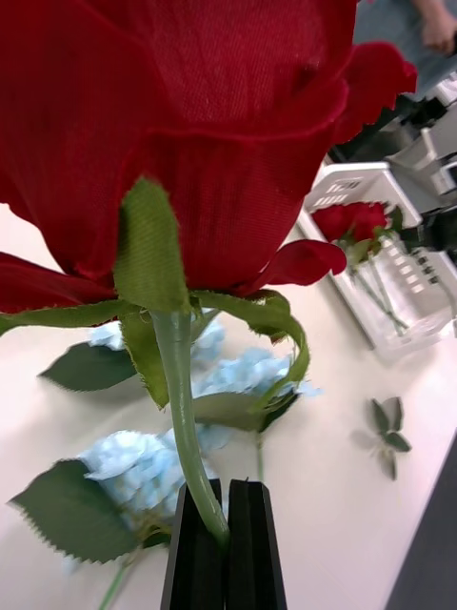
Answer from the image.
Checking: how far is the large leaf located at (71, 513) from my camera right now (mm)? 292 mm
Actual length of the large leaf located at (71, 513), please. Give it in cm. 8.4 cm
